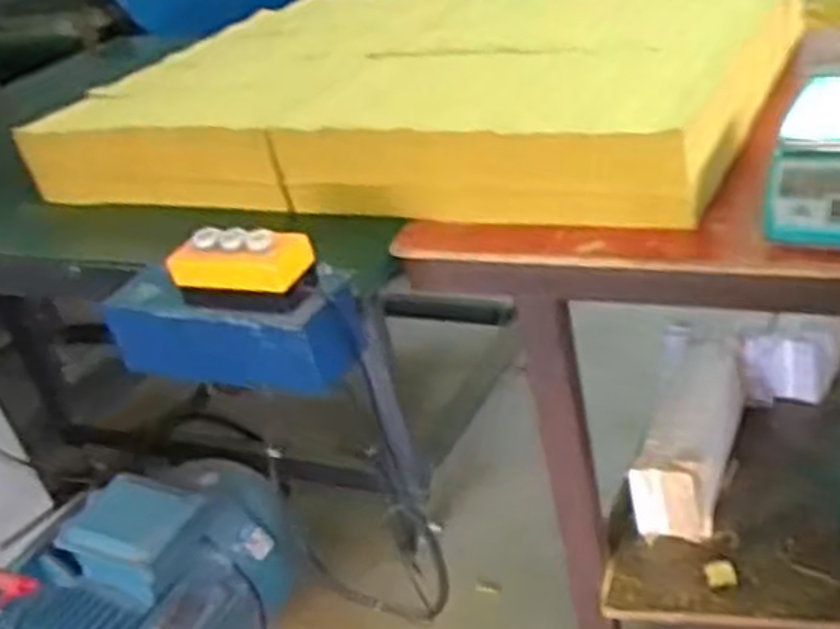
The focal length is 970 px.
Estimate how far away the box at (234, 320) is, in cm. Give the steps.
Edges: (102, 304), (364, 332)
Physical size ≈ 31.3 cm
Size in pixels = √((364 - 102)² + (332 - 304)²) = 263 px
Depth = focal length · physical size / size in pixels = 970 · 31.3 / 263 = 115.4 cm
